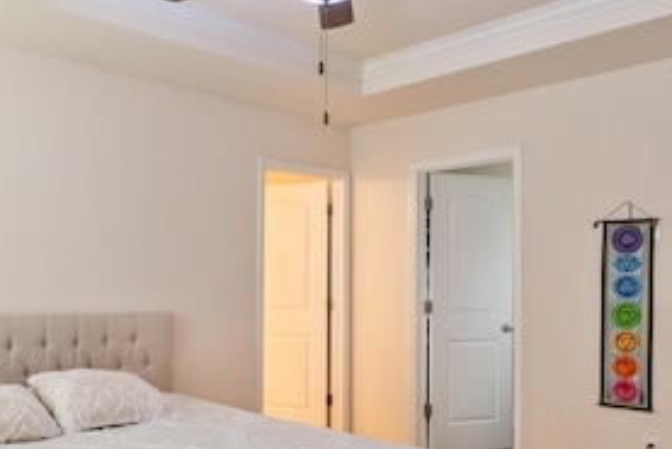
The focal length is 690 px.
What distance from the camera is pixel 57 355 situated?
341 centimetres

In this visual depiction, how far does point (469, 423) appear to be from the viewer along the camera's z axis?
5230mm

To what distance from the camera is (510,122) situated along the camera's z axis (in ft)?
15.4

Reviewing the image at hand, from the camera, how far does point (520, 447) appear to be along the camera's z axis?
444 cm

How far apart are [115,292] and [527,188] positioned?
8.51ft

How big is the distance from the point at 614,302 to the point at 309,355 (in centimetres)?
215

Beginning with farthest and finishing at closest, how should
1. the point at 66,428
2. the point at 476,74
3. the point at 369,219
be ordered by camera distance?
the point at 369,219
the point at 476,74
the point at 66,428

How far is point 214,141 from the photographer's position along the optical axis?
14.6 feet

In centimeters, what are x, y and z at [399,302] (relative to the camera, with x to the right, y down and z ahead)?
(43, 58, 509)

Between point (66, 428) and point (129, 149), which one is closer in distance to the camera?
point (66, 428)

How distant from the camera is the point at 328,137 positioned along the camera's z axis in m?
5.28

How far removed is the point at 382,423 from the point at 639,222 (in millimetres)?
2170

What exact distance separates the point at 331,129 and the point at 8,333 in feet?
9.47

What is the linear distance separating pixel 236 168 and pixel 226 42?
98cm

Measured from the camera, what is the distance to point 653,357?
4.02 metres

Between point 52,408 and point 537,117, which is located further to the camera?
point 537,117

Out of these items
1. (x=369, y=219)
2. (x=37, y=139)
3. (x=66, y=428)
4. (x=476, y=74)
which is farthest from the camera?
(x=369, y=219)

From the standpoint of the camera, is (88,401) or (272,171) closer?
(88,401)

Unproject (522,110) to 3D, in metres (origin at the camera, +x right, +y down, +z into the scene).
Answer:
(1.11, -0.67, 4.65)

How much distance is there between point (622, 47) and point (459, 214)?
1727mm

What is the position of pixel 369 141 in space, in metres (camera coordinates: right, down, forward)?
(0.21, -0.58, 5.37)

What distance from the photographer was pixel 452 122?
4.96m

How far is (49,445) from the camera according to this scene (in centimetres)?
249
